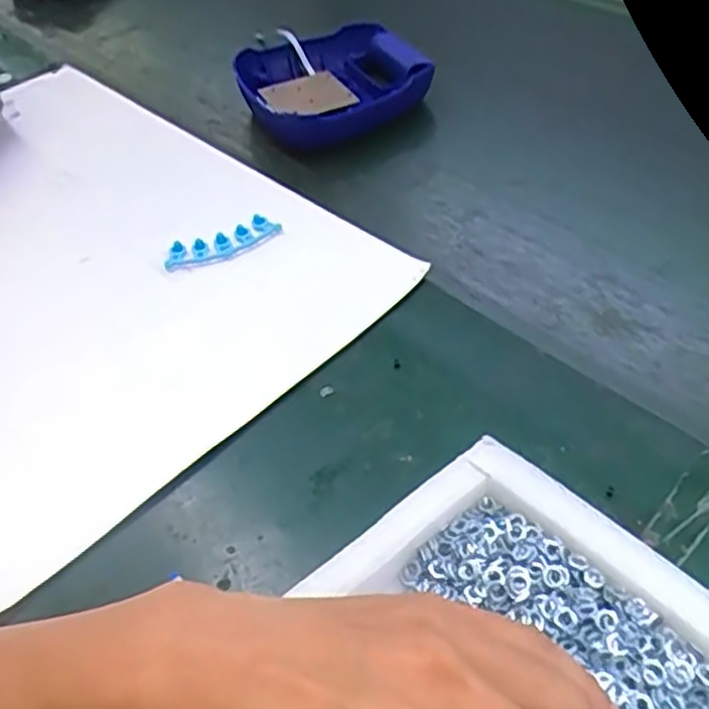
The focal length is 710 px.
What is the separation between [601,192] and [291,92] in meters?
0.314

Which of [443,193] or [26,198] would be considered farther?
[26,198]

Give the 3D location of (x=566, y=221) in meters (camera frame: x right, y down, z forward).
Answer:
(0.174, -0.109, 0.582)

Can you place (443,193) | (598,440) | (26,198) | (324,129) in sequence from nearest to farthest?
(598,440) < (443,193) < (324,129) < (26,198)

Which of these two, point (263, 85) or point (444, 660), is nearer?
point (444, 660)

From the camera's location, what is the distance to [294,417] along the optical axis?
0.443 metres

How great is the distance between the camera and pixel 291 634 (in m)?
0.241

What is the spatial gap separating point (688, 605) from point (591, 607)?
0.041 metres

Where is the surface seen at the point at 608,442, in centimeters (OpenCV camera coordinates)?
(15.1, 5.2, 42.2)

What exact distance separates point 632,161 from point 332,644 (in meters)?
0.521

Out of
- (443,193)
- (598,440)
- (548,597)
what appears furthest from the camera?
(443,193)

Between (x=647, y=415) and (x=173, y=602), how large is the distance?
0.982ft

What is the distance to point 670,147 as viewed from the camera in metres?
0.598

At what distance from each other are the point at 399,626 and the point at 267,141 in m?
0.576

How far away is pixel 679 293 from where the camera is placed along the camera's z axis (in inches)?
20.34

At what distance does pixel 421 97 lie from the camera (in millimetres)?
701

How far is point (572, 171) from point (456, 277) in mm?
183

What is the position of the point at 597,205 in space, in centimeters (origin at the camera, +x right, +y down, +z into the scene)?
(20.4, -12.5, 59.5)

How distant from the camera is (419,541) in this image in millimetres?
360

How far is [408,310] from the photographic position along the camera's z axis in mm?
506

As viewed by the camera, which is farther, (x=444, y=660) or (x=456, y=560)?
(x=456, y=560)

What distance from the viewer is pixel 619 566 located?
33.3 centimetres

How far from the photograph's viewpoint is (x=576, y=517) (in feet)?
1.148
